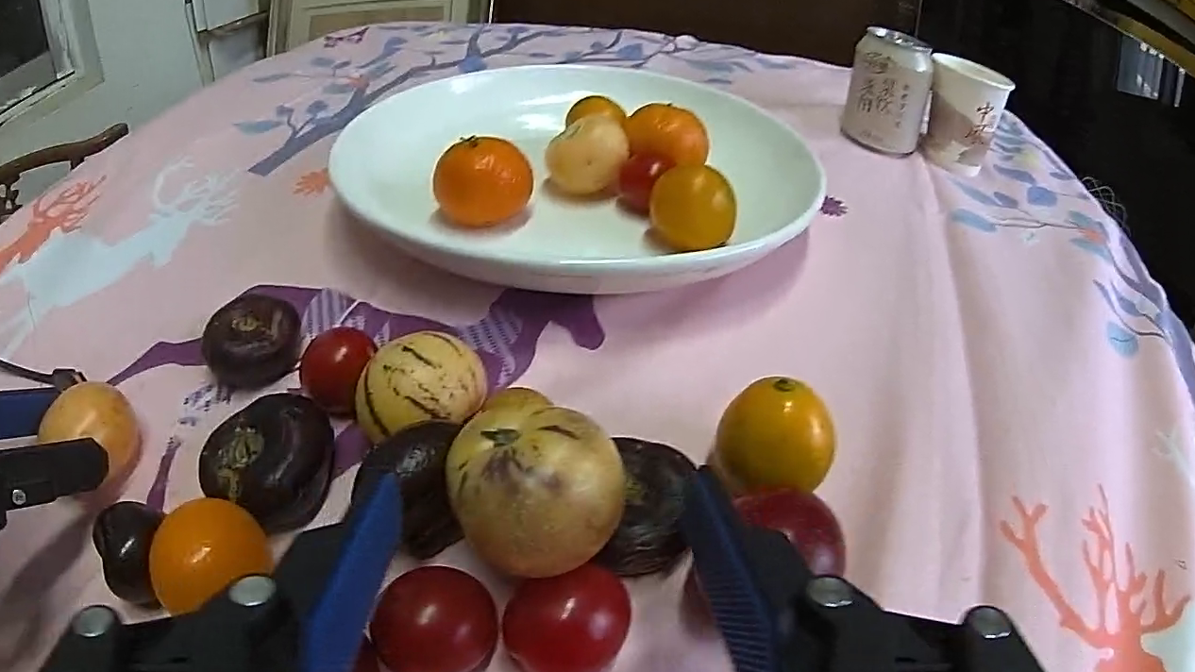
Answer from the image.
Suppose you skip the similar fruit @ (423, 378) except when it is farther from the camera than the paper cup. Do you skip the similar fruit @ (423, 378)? yes
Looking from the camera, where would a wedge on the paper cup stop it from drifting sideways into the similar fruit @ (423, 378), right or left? left
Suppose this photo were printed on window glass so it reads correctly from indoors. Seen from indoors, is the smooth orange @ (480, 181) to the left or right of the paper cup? left
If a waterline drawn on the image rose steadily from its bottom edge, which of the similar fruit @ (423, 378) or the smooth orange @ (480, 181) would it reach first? the similar fruit
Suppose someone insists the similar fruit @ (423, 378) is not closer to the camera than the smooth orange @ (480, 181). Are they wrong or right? wrong
